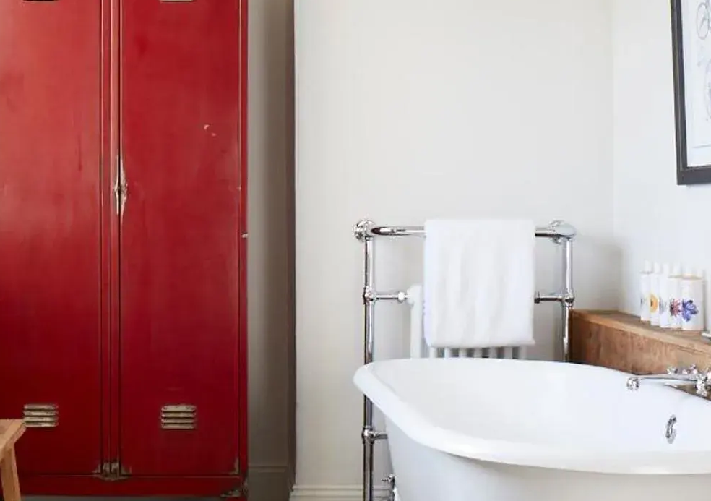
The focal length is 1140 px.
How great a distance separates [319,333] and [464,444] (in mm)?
1698

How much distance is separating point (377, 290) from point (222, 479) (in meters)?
0.88

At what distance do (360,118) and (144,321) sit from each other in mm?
1090

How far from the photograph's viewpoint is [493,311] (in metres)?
4.05

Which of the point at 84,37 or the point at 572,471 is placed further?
the point at 84,37

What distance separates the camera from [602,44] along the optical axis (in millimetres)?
4365

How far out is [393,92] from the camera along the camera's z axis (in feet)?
13.9

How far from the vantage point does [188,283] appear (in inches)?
156

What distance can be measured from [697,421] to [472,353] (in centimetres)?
128

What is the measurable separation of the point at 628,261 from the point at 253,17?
1680 mm

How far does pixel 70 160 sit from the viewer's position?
12.7 feet

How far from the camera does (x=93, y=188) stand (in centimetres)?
389

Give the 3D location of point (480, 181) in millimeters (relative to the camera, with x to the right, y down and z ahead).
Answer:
(449, -260, 4313)

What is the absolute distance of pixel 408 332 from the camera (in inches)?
168

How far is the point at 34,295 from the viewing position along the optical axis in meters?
3.88

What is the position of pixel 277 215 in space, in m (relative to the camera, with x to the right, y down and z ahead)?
(-0.32, -0.14, 4.58)

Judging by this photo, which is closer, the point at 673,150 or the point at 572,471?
the point at 572,471

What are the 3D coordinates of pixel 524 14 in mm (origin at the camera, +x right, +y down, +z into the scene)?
(616, -878, 4314)

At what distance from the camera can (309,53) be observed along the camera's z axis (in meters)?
4.20

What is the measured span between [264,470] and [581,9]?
7.02 ft
